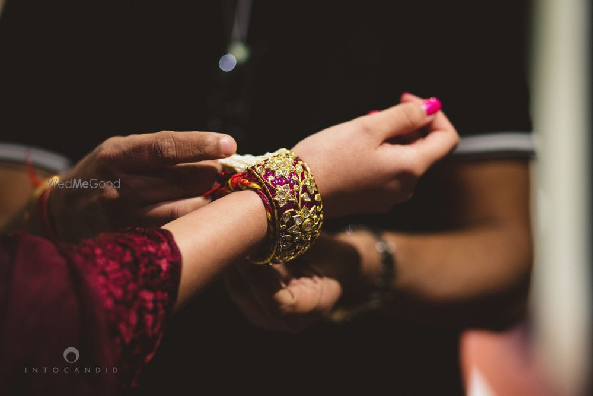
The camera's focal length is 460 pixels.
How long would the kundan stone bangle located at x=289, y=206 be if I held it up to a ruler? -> Maybe 6.6 centimetres.
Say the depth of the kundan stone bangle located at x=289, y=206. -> Estimated at 27.5 centimetres.
